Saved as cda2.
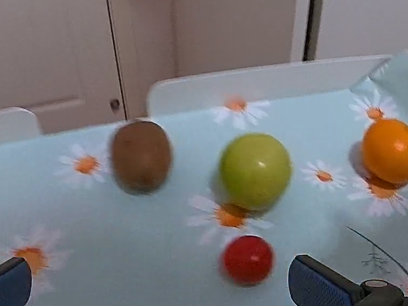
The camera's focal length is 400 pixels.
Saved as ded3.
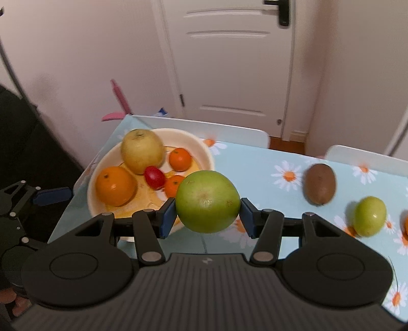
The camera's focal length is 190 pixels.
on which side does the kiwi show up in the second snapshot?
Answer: right
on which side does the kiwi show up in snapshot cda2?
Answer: left
